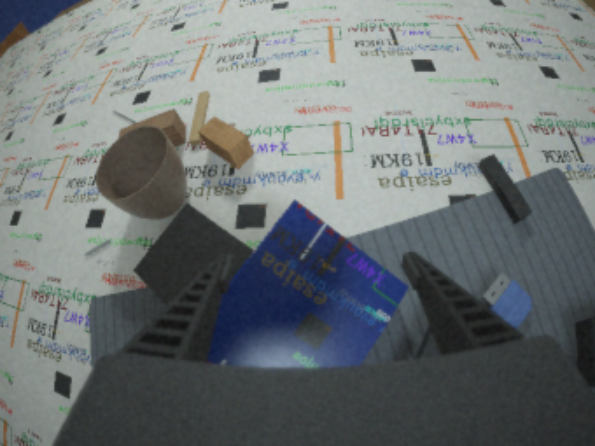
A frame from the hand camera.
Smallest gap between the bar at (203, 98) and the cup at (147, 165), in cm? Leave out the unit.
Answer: 2.9
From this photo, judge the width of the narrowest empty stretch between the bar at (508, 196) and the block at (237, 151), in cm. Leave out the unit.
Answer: 20.2
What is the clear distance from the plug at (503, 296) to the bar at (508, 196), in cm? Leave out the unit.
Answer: 4.6
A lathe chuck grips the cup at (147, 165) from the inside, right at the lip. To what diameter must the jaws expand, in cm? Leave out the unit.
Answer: 7.2
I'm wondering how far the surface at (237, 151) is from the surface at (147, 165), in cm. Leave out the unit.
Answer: 9.6
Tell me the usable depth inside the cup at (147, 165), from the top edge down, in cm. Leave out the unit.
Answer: 5.6
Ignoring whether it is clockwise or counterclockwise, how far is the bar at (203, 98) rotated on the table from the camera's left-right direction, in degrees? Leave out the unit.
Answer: 88
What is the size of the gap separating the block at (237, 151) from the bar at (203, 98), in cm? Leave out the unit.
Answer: 1.2
